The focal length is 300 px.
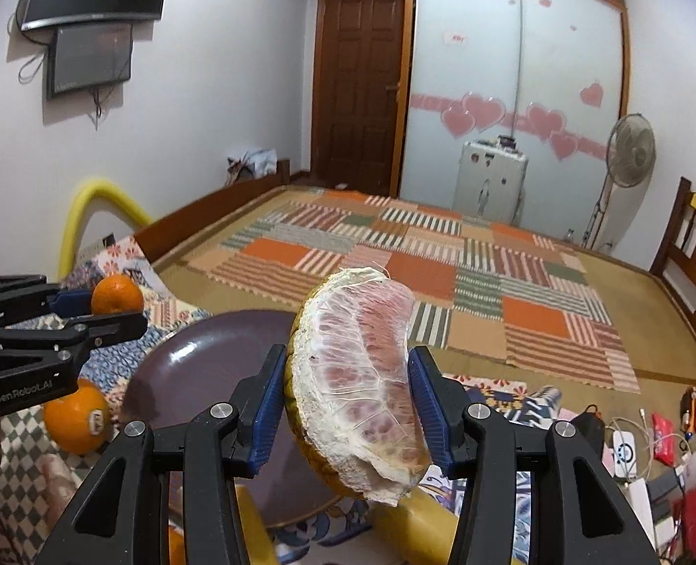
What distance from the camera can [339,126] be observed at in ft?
7.975

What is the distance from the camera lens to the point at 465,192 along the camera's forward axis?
1.526 m

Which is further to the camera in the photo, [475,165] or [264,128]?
[264,128]

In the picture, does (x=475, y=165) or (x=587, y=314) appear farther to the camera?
(x=475, y=165)

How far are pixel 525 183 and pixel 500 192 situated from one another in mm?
455

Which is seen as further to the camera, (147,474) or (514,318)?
(514,318)

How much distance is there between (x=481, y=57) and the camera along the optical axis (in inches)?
53.03

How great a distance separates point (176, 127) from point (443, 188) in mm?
1681

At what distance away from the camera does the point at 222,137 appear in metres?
1.621

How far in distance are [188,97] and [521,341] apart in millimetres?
1801

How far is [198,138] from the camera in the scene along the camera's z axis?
4.685ft

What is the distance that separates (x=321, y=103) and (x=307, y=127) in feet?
0.910

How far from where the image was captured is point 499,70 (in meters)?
1.349

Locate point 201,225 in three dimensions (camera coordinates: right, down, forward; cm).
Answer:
(-46.9, -18.1, 87.2)

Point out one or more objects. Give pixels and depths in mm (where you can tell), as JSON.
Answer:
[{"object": "orange", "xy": [78, 418]}, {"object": "peeled pomelo wedge", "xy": [360, 386], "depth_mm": 99}]

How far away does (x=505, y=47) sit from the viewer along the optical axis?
1.243m

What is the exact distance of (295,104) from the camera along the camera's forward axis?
231.2 cm

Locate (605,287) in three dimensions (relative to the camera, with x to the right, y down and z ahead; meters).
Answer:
(0.886, 0.018, 0.758)
